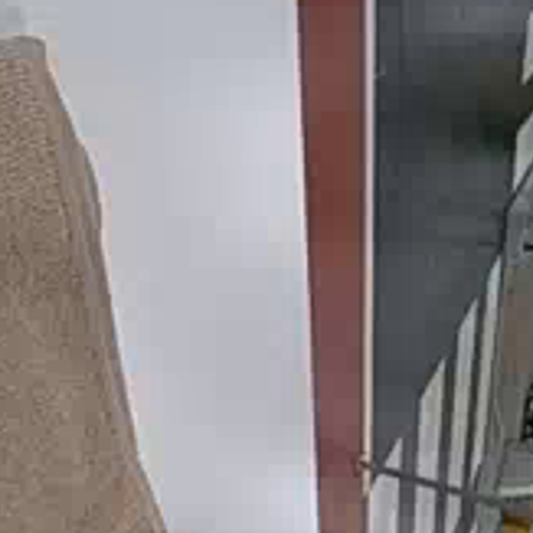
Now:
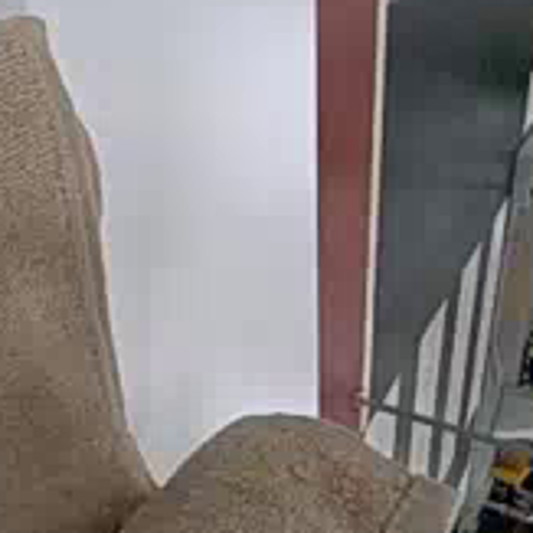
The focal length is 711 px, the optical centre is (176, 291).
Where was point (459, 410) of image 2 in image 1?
[462, 471]
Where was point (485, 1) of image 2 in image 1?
[469, 68]
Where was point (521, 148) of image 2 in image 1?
[512, 205]
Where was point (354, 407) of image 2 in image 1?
[356, 472]
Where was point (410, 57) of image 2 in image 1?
[398, 125]
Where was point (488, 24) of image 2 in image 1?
[473, 90]
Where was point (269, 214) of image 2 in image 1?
[266, 354]
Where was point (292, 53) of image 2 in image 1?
[284, 210]
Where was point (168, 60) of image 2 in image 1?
[172, 244]
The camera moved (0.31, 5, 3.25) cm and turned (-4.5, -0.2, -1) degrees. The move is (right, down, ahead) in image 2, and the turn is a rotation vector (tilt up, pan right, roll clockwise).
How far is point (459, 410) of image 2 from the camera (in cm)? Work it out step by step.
Same point in image 1: (462, 471)
Lens distortion: small
With the camera's turn undone = (462, 471) rotated by (4.5, 0.2, 1) degrees = (457, 418)
Disparity in y = 418 - 410 = 8 px, too small to triangulate
Depth ≈ 598.8 cm
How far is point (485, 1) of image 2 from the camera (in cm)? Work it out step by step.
Same point in image 1: (469, 68)
Lens distortion: small
With the camera's turn undone = (469, 68) rotated by (4.5, 0.2, 1) degrees = (485, 10)
Disparity in y = 10 - 1 = 9 px, too small to triangulate
Depth ≈ 412.8 cm
